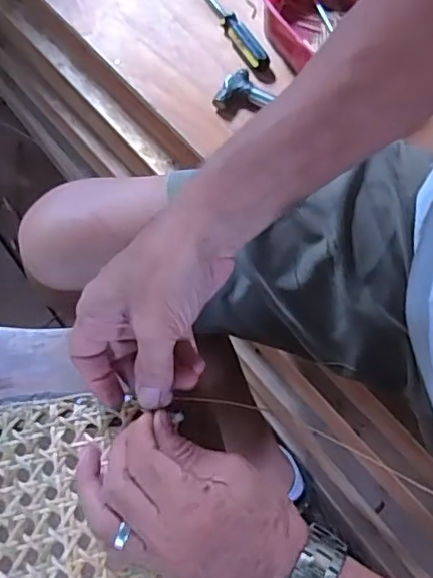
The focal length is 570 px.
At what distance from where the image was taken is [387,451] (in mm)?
638

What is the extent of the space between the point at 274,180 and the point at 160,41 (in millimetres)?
421

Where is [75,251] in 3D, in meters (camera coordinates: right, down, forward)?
(-0.115, -0.031, 0.461)

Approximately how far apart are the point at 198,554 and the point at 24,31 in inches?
28.14

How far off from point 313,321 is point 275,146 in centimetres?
19.2

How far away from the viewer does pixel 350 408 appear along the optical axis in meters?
0.655

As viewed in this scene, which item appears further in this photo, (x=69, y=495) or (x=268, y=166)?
(x=69, y=495)

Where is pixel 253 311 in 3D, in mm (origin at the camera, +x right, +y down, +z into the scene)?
(31, 19, 491)

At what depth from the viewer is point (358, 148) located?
358 millimetres

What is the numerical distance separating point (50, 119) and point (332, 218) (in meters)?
0.545

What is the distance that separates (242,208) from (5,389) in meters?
0.229

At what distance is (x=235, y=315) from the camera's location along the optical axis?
497 mm

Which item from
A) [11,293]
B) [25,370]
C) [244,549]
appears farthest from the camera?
[11,293]

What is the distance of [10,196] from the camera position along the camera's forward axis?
945 millimetres

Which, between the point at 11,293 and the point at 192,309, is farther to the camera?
the point at 11,293

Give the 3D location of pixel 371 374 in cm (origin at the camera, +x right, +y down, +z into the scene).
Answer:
(13.3, 7.3, 49.9)

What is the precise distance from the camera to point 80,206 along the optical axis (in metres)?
0.468

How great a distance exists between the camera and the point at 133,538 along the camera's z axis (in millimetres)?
343

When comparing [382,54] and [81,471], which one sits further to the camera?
[81,471]

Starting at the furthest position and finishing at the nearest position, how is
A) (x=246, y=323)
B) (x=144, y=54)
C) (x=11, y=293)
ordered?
(x=11, y=293) > (x=144, y=54) > (x=246, y=323)

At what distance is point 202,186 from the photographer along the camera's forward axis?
332 mm

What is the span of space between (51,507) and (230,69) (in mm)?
508

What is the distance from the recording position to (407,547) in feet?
2.205
